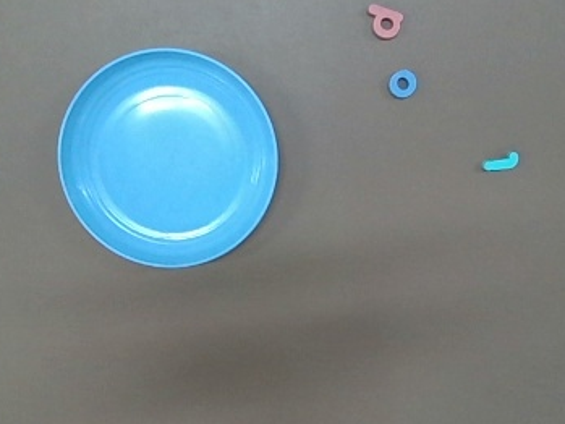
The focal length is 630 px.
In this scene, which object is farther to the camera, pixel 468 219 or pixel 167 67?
pixel 468 219

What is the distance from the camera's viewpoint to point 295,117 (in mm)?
587

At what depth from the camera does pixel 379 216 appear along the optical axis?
0.605 meters

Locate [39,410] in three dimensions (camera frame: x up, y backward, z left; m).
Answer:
(-0.202, -0.622, 0.247)

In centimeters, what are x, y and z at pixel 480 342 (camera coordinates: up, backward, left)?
(-13.1, -62.9, -19.8)

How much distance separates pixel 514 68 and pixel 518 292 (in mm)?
215

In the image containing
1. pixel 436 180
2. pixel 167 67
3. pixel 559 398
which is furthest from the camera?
pixel 559 398

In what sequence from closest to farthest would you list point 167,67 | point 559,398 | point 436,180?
point 167,67
point 436,180
point 559,398

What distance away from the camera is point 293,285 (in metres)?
0.612

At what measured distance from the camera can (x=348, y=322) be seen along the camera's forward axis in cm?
62.0

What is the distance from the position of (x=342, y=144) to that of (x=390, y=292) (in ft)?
0.499

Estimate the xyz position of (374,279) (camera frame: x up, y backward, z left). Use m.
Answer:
(-0.066, -0.614, -0.090)

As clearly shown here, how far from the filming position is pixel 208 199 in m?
0.586

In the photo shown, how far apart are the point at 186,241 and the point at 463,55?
30.8 cm

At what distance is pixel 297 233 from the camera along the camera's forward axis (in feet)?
1.983

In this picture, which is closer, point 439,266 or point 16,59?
point 16,59

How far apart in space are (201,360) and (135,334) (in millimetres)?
71

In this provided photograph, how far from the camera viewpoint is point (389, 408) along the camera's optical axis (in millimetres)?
636

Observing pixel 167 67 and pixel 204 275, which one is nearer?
pixel 167 67

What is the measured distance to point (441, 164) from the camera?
60.0cm

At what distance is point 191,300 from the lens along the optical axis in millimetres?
611

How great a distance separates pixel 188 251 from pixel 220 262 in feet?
0.122

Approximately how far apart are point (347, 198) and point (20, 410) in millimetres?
393
